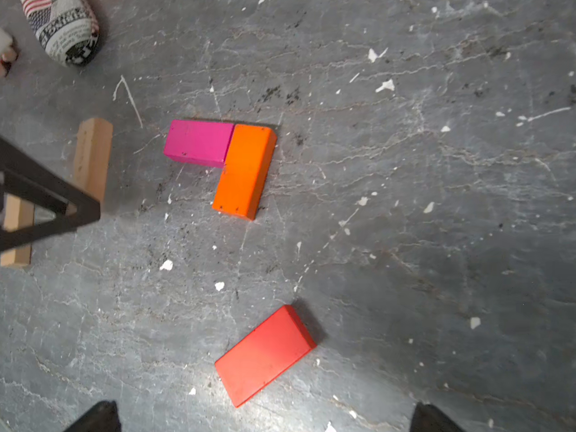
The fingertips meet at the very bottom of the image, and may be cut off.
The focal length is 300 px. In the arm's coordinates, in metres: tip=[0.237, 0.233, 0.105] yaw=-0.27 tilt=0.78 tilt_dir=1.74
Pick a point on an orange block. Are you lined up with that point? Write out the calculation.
Orange block: at (254, 139)
Spot straight below the gripper: (332, 371)
Gap right in the image ≈ -0.046 m
Gap up in the image ≈ 0.142 m
Image right, in the arm's axes = (cos(yaw), sin(yaw)) = (cos(-0.27), sin(-0.27)) = (0.964, -0.267)
Image up, in the arm's axes = (-sin(yaw), cos(yaw)) = (0.267, 0.964)
Move = gap right × image right + gap up × image up = -0.046 × (0.964, -0.267) + 0.142 × (0.267, 0.964) = (-0.006, 0.149) m
New position = tip + move = (0.237, 0.233) + (-0.006, 0.149) = (0.231, 0.382) m
Length of the move = √((-0.006)² + 0.149²) = 0.149 m
Lined up (within 0.02 m)? 0.149 ≥ 0.02, so no
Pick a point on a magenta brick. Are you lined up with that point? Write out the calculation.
Magenta brick: at (196, 143)
Spot straight below the gripper: (332, 371)
Gap right in the image ≈ -0.093 m
Gap up in the image ≈ 0.149 m
Image right, in the arm's axes = (cos(yaw), sin(yaw)) = (cos(-0.27), sin(-0.27)) = (0.964, -0.267)
Image up, in the arm's axes = (-sin(yaw), cos(yaw)) = (0.267, 0.964)
Move = gap right × image right + gap up × image up = -0.093 × (0.964, -0.267) + 0.149 × (0.267, 0.964) = (-0.050, 0.168) m
New position = tip + move = (0.237, 0.233) + (-0.050, 0.168) = (0.187, 0.401) m
Length of the move = √((-0.050)² + 0.168²) = 0.175 m
Lined up (within 0.02 m)? 0.175 ≥ 0.02, so no
